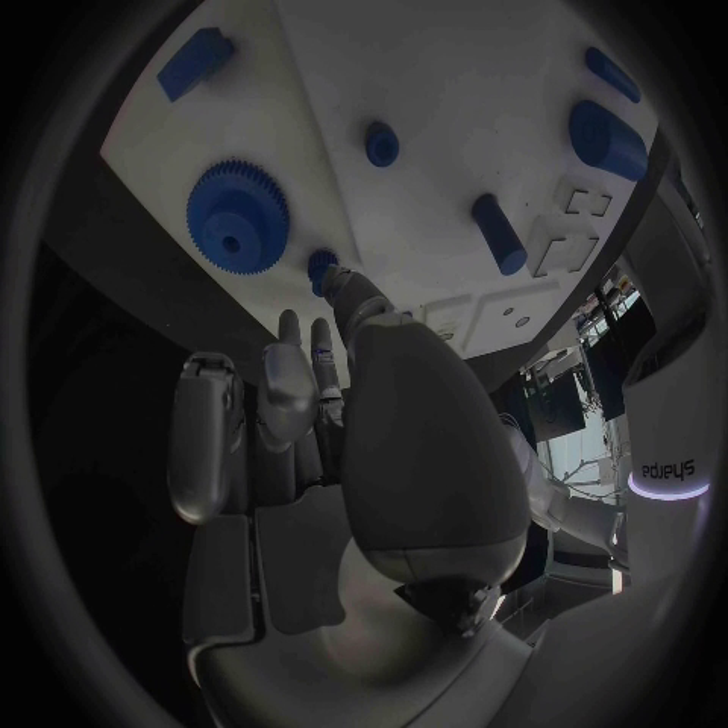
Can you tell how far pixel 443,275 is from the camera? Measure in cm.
Around 16.2 centimeters.
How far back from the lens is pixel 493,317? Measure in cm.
I'd estimate 21.0 centimeters.
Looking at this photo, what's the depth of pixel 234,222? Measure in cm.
It's roughly 8.1 centimeters from the lens.
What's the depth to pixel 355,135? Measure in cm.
Depth: 6.6 centimeters.
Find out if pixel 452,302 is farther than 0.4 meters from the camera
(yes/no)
No
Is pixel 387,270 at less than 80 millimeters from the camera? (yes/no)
No
